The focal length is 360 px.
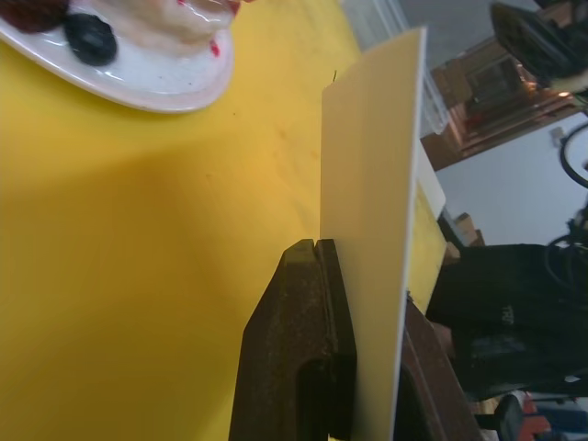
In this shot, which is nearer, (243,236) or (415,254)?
(243,236)

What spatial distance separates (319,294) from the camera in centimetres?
6.6

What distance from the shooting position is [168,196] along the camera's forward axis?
11.9 cm

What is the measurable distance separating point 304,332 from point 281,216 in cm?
11.3

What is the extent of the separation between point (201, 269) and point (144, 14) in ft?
0.260

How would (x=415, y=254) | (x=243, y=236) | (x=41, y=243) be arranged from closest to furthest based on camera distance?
1. (x=41, y=243)
2. (x=243, y=236)
3. (x=415, y=254)

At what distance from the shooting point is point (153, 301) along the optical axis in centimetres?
10.0

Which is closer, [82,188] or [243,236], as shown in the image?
[82,188]

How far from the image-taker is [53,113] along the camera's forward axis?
0.099 metres

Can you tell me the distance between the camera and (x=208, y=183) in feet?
0.447

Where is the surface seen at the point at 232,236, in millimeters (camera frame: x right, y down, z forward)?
(-24, 6, 137)

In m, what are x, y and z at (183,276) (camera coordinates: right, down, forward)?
(-0.035, 0.017, 0.111)

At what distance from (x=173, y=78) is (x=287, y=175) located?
3.14 inches

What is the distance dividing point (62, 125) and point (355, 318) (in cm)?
9.5

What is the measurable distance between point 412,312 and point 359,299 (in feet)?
0.045

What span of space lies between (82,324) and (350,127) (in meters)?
0.077

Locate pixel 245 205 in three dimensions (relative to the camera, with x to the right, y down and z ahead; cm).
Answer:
(-2.1, -0.7, 15.1)

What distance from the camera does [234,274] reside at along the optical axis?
0.426ft

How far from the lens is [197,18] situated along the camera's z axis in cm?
11.4

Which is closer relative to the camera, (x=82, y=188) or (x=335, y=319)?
(x=335, y=319)

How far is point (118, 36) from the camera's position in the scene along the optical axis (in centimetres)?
10.5

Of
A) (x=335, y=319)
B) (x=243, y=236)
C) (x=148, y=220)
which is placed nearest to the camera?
(x=335, y=319)

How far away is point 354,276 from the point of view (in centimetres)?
6.3
